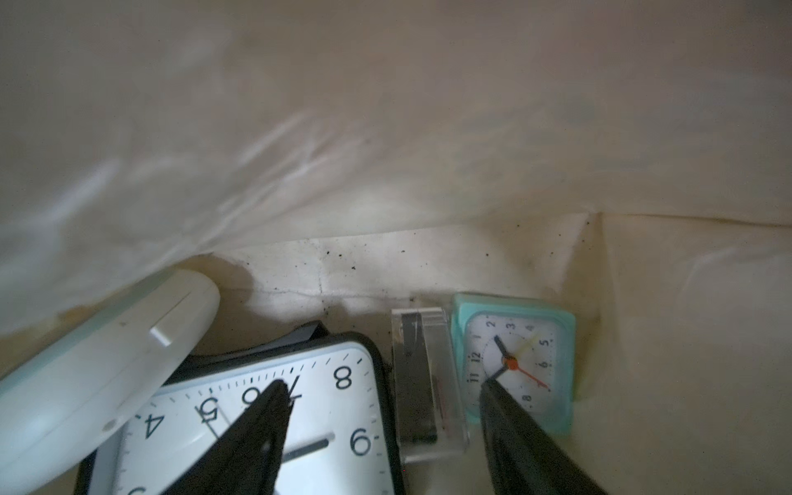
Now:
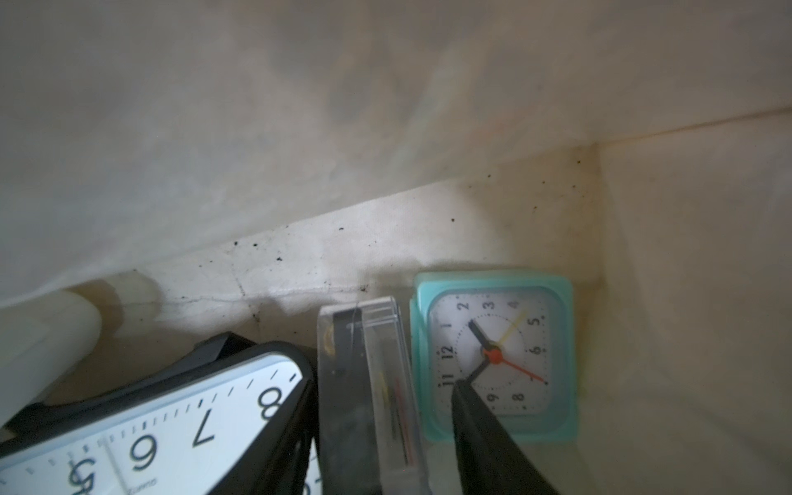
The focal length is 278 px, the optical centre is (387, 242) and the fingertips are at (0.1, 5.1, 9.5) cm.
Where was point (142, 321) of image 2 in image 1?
[242, 303]
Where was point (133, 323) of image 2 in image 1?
[235, 304]
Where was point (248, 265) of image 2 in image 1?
[331, 269]
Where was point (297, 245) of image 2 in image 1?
[369, 259]
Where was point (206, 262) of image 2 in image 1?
[301, 263]
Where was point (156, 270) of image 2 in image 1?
[262, 266]
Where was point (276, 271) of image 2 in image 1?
[349, 276]
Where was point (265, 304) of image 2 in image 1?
[334, 301]
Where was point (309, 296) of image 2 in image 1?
[369, 300]
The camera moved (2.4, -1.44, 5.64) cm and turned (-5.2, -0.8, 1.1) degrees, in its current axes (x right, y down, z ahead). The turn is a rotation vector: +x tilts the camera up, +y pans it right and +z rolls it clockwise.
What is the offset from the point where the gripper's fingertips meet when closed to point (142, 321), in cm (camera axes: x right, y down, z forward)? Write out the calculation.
In image 1: (242, 303)
Lens distortion: small
Corrected for the turn = (242, 303) rotated by (5.2, 0.8, -1.1) degrees = (250, 279)
Shift in x = 250 - 142 = 108 px
Pixels from centre = 250 - 387 = -137 px
Depth = (focal length * move right - pixels from centre * move ahead) / shift = (278 * 2.4 - (-137) * 5.64) / 108 = (667.2 - (-772.68)) / 108 = 1439.88 / 108 = 13.3 cm
Right of the camera ~ -11.7 cm
Down from the camera ~ 3.5 cm
Offset = (right, down, depth) - fingertips = (-11.7, 3.5, 13.3) - (0.1, 5.1, 9.5) = (-11.8, -1.6, 3.8) cm
Between the fingers? no
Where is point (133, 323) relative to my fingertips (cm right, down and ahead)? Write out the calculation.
In image 1: (235, 304)
Lens distortion: small
Corrected for the turn = (235, 304) rotated by (5.2, 0.8, -1.1) degrees = (243, 280)
Shift in x = 243 - 133 = 110 px
Pixels from centre = 243 - 387 = -144 px
Depth = (focal length * move right - pixels from centre * move ahead) / shift = (278 * 2.4 - (-144) * 5.64) / 110 = (667.2 - (-812.16)) / 110 = 1479.36 / 110 = 13.4 cm
Right of the camera ~ -12.3 cm
Down from the camera ~ 3.7 cm
Offset = (right, down, depth) - fingertips = (-12.3, 3.7, 13.4) - (0.1, 5.1, 9.5) = (-12.4, -1.4, 3.9) cm
Between the fingers? no
